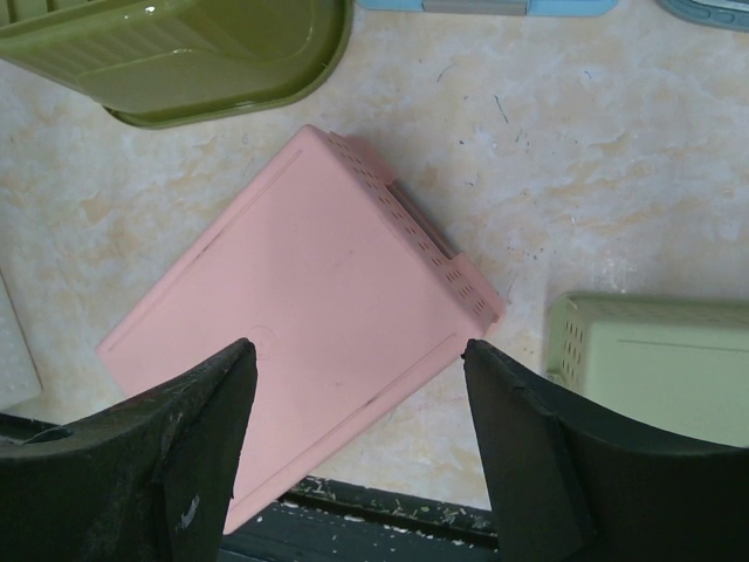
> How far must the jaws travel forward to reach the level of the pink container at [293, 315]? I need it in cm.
Roughly 11.4cm.
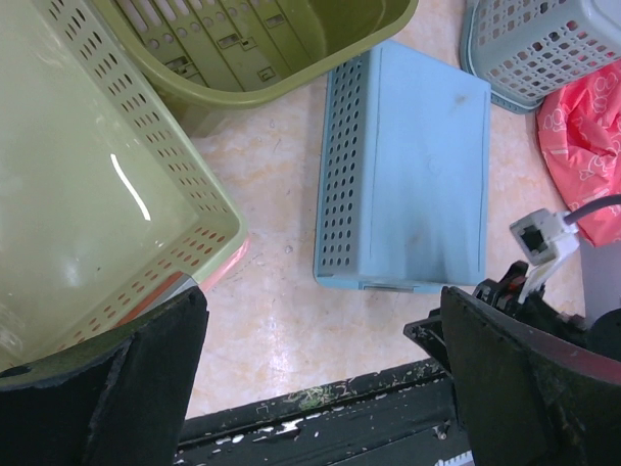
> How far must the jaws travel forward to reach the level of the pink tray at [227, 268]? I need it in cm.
Roughly 12.6cm.
